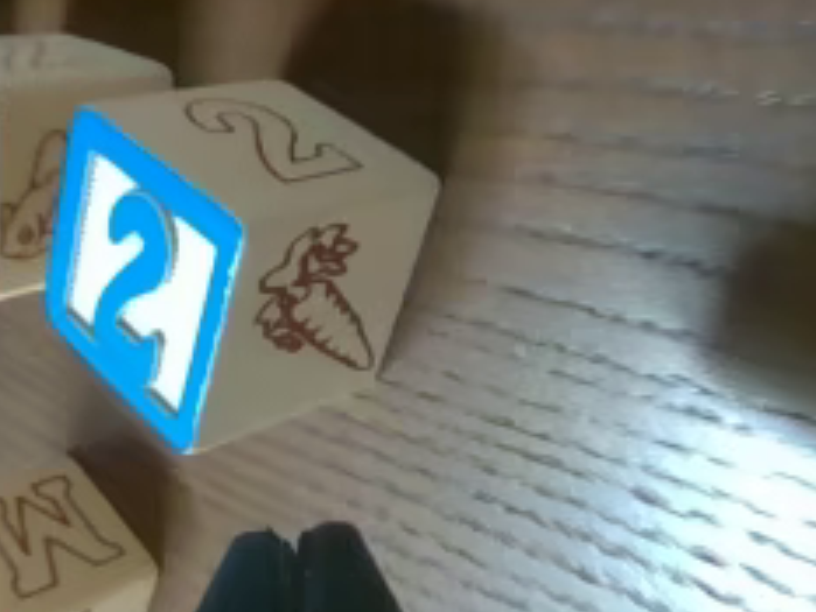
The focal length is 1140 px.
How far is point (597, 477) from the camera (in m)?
0.119
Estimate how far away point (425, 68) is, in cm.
12.7
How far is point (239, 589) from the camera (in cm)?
8.0
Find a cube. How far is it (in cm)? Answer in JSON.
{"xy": [239, 215], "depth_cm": 10.9}
